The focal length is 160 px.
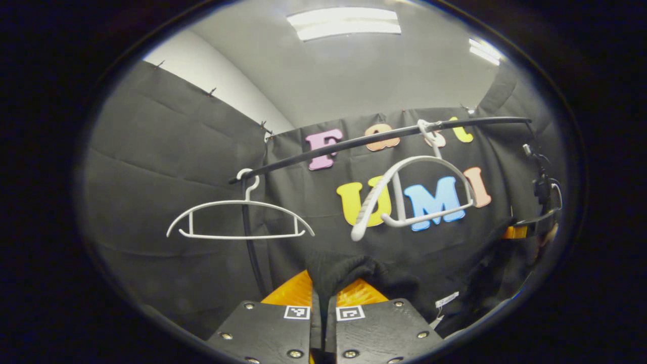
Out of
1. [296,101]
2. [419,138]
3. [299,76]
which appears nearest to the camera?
[419,138]

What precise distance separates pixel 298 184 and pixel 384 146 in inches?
26.85

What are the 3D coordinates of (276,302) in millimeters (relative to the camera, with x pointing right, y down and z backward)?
(-26, 77, -66)

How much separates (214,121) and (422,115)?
1.538 m

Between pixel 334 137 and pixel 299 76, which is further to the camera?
pixel 299 76

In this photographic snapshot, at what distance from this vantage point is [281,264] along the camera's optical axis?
35.41 inches

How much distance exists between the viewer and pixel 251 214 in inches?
37.62

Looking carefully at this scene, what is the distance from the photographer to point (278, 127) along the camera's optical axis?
2.298 metres

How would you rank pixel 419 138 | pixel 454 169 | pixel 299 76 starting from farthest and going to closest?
pixel 299 76 > pixel 419 138 > pixel 454 169

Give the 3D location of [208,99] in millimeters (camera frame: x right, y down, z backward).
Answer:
(-825, -693, -801)

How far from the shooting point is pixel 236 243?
0.793m

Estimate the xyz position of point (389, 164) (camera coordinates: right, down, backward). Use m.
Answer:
(0.445, -0.145, -0.990)

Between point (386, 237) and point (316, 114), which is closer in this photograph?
point (386, 237)

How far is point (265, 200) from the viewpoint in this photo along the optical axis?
3.707 feet

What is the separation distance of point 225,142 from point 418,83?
2.634 meters

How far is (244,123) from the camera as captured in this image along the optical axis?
1148 millimetres

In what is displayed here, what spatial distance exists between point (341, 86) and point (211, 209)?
7.857ft

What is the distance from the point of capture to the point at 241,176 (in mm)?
405

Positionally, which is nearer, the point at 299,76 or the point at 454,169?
the point at 454,169

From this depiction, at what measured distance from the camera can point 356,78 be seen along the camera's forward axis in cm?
183.7

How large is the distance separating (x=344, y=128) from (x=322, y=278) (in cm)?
125.7

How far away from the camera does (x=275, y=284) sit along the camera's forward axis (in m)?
0.854

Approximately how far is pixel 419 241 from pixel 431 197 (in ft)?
1.016
